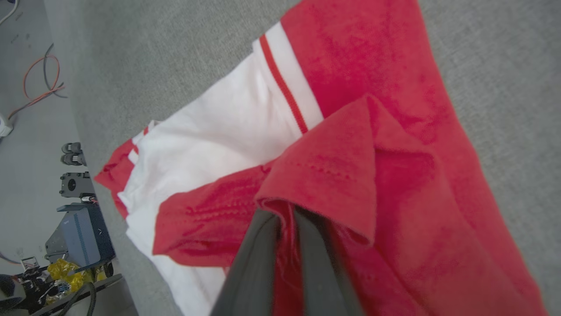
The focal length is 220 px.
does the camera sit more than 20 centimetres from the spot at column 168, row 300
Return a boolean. False
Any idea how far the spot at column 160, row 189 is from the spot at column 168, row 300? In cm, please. 8.5
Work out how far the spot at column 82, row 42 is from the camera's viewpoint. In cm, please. 18.1
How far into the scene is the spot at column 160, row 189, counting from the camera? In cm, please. 12.0
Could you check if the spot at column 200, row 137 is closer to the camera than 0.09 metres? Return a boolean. False
